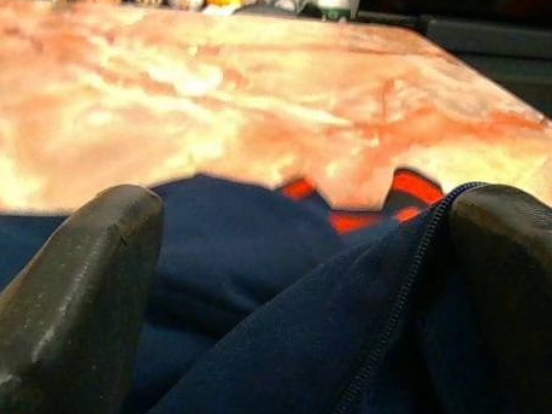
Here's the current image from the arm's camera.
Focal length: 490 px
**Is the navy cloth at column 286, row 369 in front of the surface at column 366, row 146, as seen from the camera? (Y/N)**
Y.

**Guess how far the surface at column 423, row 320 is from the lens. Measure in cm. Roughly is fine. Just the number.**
10

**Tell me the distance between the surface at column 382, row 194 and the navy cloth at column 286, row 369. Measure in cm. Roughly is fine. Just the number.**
27

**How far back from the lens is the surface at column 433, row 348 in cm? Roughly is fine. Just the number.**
10

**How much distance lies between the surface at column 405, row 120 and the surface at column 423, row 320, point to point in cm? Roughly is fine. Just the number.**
41

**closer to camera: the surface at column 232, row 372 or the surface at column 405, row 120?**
surface at column 232, row 372

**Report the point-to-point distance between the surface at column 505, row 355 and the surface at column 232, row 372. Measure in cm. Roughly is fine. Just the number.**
5

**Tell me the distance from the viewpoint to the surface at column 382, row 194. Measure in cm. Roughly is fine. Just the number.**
36

